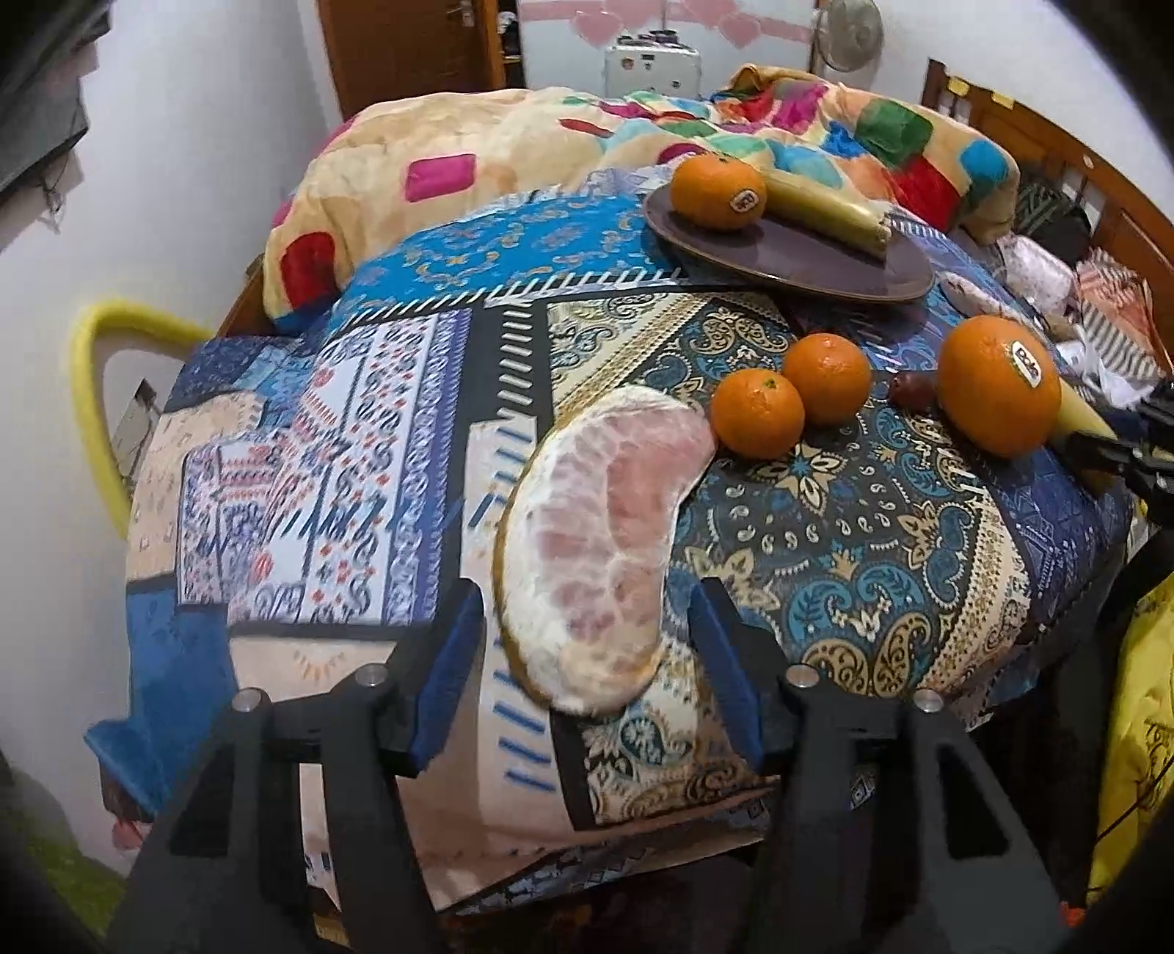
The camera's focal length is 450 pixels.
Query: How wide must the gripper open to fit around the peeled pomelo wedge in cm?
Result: 4.6 centimeters
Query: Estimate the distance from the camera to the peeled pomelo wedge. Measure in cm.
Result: 11.7 centimeters
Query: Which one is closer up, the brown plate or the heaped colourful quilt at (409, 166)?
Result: the brown plate
